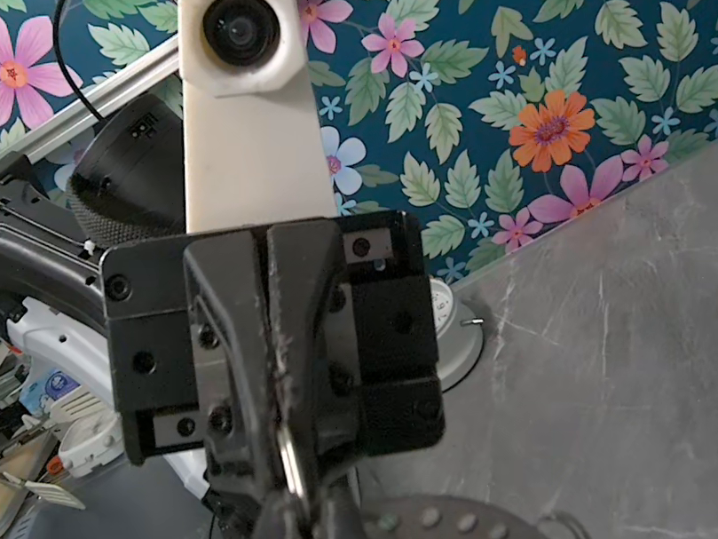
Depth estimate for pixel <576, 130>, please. 0.744 metres
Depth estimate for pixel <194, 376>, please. 0.178 metres
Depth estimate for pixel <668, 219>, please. 0.644 metres
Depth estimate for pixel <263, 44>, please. 0.171 metres
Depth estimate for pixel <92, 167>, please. 0.247 metres
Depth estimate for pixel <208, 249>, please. 0.158 metres
